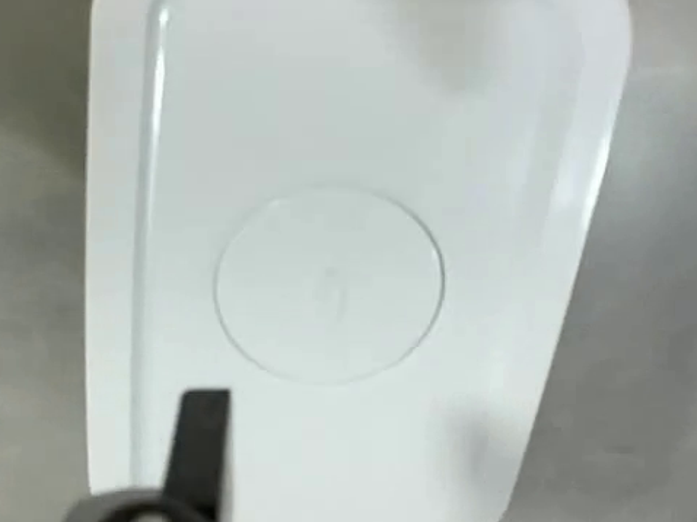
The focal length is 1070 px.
**From a fixed spot the same distance from both, which of the lid or the round button at (331, 270) would need more zoom to fill the frame?
(A) the lid
(B) the round button**
B

**Along a one-metre shelf, which could you line up fewer of, end to end: the lid or the round button at (331, 270)?
(A) the lid
(B) the round button**
A

